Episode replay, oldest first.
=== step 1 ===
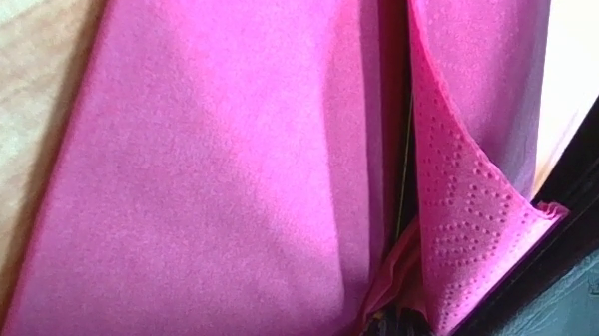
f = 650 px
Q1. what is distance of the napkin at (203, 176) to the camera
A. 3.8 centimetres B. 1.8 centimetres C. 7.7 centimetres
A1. C

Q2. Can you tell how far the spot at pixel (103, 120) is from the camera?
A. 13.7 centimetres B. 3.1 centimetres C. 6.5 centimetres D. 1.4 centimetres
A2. C

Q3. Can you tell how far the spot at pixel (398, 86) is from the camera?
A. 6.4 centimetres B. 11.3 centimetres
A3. B

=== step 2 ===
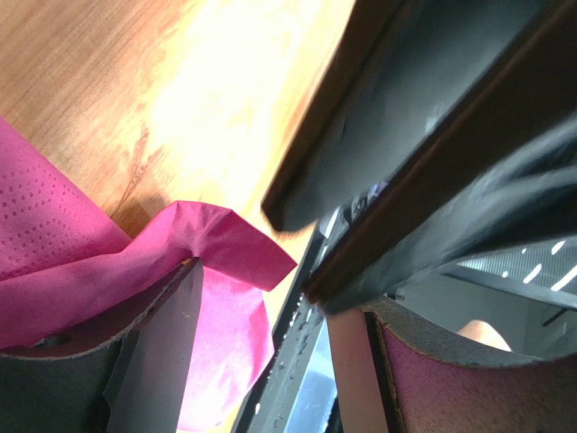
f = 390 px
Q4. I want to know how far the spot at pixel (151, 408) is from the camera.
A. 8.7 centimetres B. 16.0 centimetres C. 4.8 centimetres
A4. A

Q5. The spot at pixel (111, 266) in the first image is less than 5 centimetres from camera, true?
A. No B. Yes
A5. A

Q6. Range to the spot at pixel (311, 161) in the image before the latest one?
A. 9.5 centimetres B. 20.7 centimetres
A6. A

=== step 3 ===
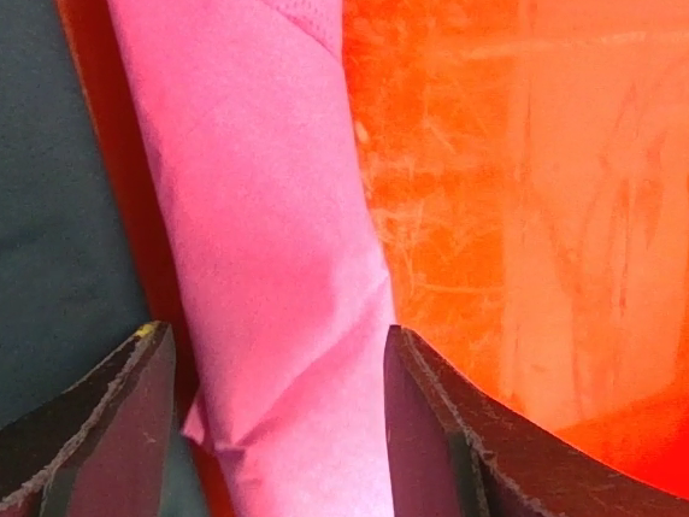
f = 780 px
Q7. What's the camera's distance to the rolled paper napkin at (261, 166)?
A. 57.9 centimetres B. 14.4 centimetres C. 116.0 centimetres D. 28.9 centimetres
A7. B

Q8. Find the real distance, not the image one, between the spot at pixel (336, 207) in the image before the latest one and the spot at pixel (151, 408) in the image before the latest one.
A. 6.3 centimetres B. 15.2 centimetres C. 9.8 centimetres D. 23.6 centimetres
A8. A

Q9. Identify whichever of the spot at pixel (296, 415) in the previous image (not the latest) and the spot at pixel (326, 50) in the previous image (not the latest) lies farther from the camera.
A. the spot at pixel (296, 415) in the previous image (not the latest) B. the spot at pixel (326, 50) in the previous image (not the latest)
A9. A

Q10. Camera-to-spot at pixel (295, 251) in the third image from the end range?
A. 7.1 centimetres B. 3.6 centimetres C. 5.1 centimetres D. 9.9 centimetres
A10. D

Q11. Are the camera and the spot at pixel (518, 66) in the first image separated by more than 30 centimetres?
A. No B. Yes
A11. A

